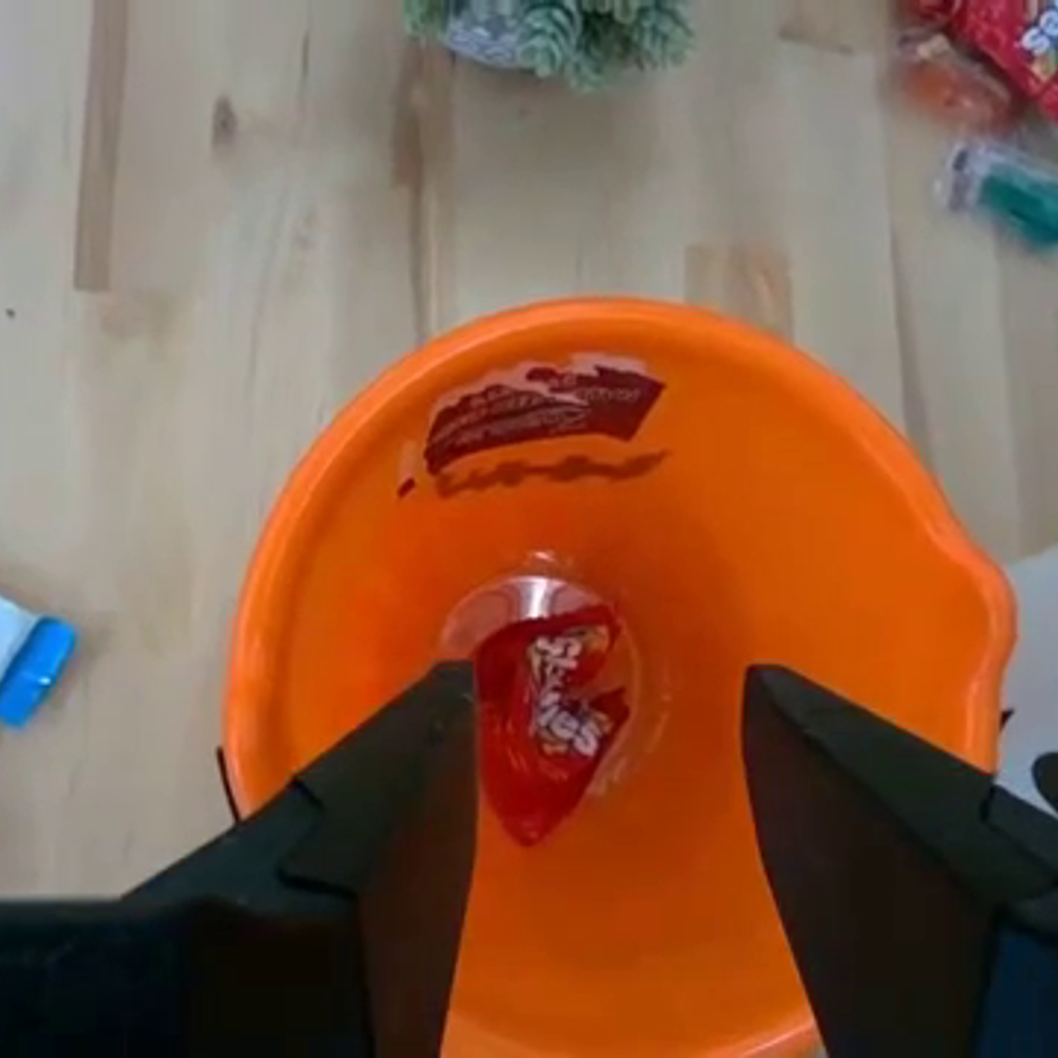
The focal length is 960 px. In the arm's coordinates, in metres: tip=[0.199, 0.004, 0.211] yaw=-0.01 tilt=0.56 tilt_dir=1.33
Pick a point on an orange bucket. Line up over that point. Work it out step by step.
Orange bucket: at (609, 436)
Where the gripper would land: (470, 720)
Error right in the image ~ 0.031 m
Error up in the image ~ 0.076 m
Image right, in the arm's axes = (cos(yaw), sin(yaw)) = (cos(-0.01), sin(-0.01)) = (1.000, -0.010)
Image up, in the arm's axes = (-sin(yaw), cos(yaw)) = (0.010, 1.000)
Move = error right * image right + error up * image up = 0.031 * (1.000, -0.010) + 0.076 * (0.010, 1.000) = (0.032, 0.076) m
Target = tip + move = (0.199, 0.004) + (0.032, 0.076) = (0.231, 0.080) m
Distance to move = sqrt(0.032**2 + 0.076**2) = 0.082 m
Lined up before moving (within 0.02 m)? 0.082 >= 0.02, so no
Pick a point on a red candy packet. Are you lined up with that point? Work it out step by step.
Red candy packet: at (551, 695)
Where the gripper would land: (470, 720)
Error right in the image ~ 0.025 m
Error up in the image ~ 0.007 m
Image right, in the arm's axes = (cos(yaw), sin(yaw)) = (cos(-0.01), sin(-0.01)) = (1.000, -0.010)
Image up, in the arm's axes = (-sin(yaw), cos(yaw)) = (0.010, 1.000)
Move = error right * image right + error up * image up = 0.025 * (1.000, -0.010) + 0.007 * (0.010, 1.000) = (0.025, 0.007) m
Target = tip + move = (0.199, 0.004) + (0.025, 0.007) = (0.224, 0.011) m
Distance to move = sqrt(0.025**2 + 0.007**2) = 0.026 m
Lined up (within 0.02 m)? 0.026 >= 0.02, so no
